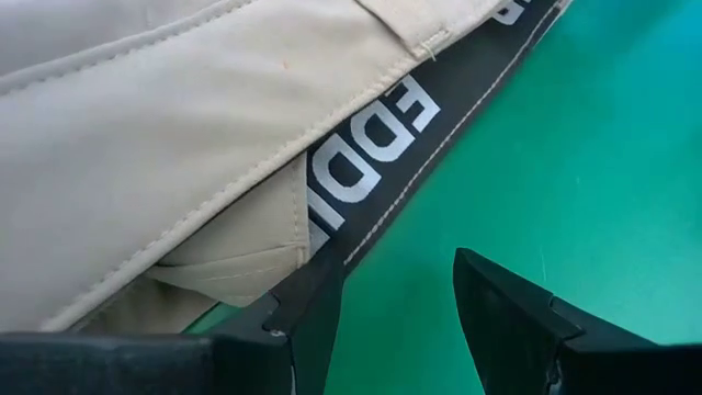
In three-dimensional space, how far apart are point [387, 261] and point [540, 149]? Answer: Roughly 81mm
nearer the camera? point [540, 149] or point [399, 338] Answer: Point [399, 338]
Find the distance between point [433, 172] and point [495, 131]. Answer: Roughly 35mm
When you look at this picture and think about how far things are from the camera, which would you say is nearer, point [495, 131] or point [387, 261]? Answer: Point [387, 261]
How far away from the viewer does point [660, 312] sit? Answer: Roughly 134mm
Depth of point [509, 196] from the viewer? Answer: Roughly 137mm
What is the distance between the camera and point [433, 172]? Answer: Roughly 133mm
